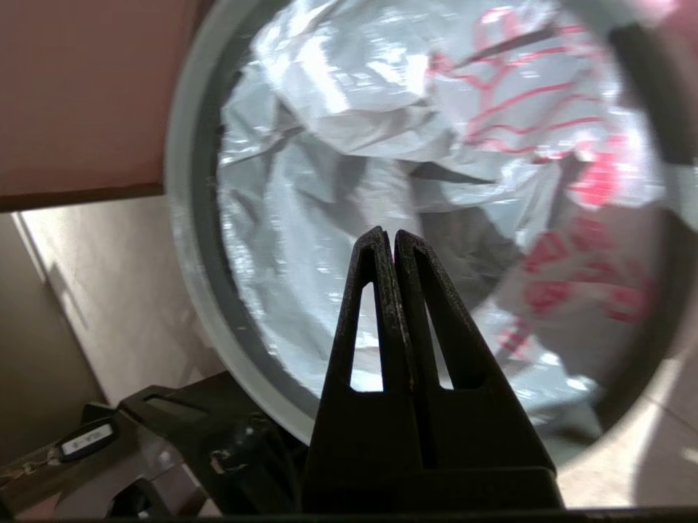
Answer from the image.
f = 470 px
If I drew a straight line from the point at (262, 96) to the point at (97, 38), how long would it be, in centimeters? A rough figure will do. Return JSON.
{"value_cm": 42}

Find the depth of the point at (297, 89). Measure in centimeters. A rough figure will do. Return JSON.
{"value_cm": 24}

Compute the depth of the point at (97, 38) in camera coordinates. Measure in centimeters. A rough figure will do. Return JSON.
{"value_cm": 55}

What's the distance from my viewpoint to the point at (531, 284), in centimeters? A rough figure will do. Return JSON.
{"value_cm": 19}

